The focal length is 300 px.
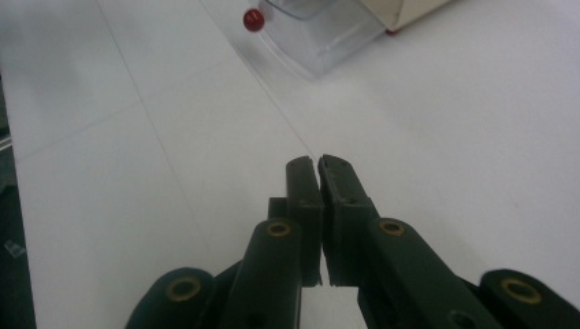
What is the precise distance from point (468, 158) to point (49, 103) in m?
0.339

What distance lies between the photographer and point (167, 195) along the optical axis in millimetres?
209

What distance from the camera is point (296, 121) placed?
0.227 m

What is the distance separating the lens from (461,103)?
0.223 metres

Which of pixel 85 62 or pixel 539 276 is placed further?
pixel 85 62

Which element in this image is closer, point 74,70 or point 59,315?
point 59,315

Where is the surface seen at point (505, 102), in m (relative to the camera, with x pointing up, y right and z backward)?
(0.046, 0.162, -0.221)

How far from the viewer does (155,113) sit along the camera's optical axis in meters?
0.243

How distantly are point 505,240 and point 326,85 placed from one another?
16.1cm

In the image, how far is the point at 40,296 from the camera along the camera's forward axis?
0.605ft

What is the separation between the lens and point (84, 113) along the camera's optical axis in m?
0.249

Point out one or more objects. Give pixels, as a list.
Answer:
- clear drawer [322, 34]

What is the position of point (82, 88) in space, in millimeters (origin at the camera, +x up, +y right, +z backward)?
(67, -183, -262)

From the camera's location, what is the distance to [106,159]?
0.226 metres

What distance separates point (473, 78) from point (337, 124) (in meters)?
0.116

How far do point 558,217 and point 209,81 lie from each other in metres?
0.264

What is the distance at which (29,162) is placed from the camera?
231 mm

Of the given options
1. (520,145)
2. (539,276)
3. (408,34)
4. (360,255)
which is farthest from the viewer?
(408,34)
